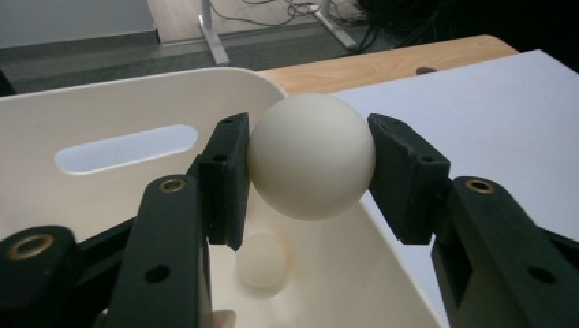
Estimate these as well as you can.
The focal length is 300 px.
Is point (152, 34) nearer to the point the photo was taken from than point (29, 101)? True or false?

false

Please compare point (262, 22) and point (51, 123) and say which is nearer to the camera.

point (51, 123)

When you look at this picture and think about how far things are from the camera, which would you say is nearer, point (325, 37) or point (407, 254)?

point (407, 254)

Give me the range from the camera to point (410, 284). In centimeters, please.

11.0cm

